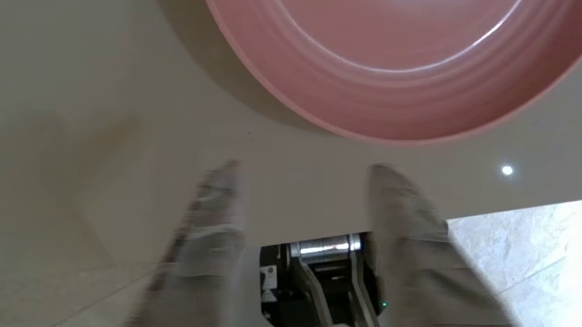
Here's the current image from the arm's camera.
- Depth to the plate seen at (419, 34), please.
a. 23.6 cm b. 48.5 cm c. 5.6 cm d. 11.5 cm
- a.
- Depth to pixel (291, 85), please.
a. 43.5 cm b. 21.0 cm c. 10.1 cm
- b.
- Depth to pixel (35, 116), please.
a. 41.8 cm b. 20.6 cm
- b.
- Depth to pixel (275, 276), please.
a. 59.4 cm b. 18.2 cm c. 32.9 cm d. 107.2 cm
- d.
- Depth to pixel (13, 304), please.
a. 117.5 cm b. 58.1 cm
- a.
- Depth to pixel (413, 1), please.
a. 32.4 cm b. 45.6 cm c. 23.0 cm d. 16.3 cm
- c.
